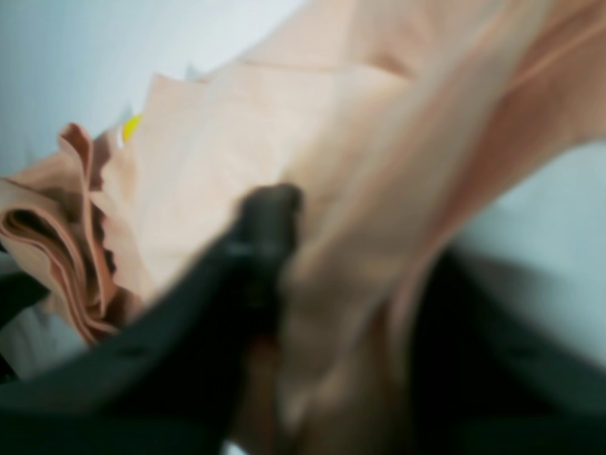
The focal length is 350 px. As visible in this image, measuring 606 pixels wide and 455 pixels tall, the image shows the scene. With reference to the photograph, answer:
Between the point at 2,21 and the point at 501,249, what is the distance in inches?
27.70

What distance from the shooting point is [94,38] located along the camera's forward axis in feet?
0.987

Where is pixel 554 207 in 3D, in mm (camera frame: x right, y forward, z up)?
(71, 92, 6)

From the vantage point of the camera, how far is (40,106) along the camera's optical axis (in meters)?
0.409

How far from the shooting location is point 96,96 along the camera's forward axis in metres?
0.303

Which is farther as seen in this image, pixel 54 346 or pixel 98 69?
pixel 54 346

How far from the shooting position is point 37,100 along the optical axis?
16.33 inches

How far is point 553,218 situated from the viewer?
0.304 feet

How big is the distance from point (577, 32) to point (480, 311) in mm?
69

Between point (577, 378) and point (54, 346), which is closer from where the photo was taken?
point (577, 378)

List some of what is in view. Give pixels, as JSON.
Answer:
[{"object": "thin peach fabric T-shirt", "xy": [366, 189]}]

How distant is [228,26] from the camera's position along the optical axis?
184mm

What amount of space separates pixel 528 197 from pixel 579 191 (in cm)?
1.3

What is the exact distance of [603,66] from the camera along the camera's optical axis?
0.243 ft

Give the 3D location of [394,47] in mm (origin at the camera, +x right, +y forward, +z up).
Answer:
(28, 105, 56)

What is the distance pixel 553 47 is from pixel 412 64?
36 mm

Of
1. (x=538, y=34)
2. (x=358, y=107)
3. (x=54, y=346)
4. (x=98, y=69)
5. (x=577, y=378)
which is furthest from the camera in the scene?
(x=54, y=346)

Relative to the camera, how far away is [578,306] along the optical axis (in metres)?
0.090
